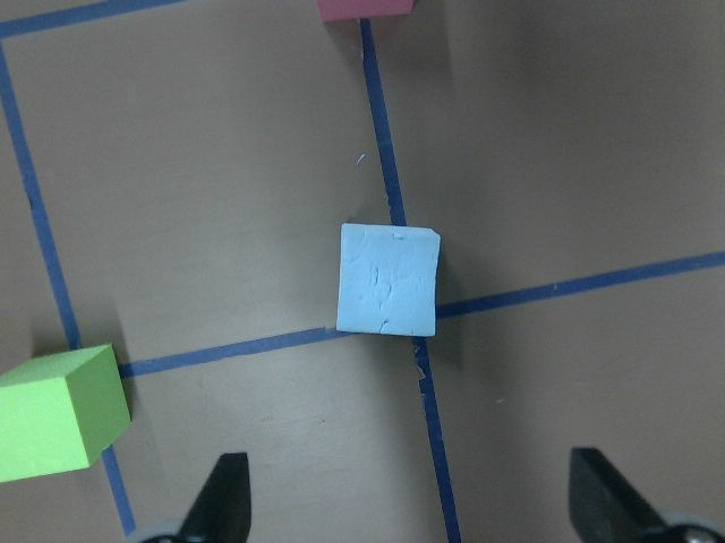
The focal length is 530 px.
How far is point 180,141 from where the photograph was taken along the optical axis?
0.353 meters

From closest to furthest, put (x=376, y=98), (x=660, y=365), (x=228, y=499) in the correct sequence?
(x=228, y=499), (x=376, y=98), (x=660, y=365)

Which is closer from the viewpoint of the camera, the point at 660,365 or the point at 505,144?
the point at 505,144

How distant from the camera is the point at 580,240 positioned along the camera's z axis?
1.200 ft

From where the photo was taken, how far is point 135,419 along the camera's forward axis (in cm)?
38.5

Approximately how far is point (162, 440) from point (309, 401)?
0.113 meters

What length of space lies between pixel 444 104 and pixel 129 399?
1.002 ft

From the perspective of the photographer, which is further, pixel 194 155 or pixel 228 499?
pixel 194 155

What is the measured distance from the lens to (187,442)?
0.388 meters

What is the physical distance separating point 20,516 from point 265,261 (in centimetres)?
27.5

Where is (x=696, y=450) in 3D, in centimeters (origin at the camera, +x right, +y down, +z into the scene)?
(24.8, 13.3, 39.2)

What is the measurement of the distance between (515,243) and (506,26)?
143 mm

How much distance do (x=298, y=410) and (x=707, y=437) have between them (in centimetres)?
30.5

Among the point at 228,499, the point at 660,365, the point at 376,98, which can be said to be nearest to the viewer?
the point at 228,499

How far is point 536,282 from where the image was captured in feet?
1.215

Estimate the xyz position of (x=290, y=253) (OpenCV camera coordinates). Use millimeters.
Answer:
(-52, -14, 366)

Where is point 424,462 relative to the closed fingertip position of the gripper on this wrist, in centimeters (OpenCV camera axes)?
(3.1, 8.4, 23.2)

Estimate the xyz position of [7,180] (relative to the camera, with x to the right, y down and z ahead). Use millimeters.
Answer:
(-243, -63, 356)

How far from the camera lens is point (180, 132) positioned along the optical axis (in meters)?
0.352

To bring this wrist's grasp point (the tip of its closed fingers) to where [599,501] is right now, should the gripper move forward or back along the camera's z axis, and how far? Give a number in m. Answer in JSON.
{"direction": "back", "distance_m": 0.035}

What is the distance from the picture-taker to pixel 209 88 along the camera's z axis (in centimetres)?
34.7

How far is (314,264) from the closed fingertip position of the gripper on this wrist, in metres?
0.222

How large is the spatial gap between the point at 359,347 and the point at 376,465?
0.302 ft

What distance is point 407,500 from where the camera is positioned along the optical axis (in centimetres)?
39.7

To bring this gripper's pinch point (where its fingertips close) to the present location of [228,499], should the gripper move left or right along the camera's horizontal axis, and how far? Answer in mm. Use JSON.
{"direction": "left", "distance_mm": 45}

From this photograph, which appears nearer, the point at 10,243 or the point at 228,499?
the point at 228,499

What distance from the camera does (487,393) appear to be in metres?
0.384
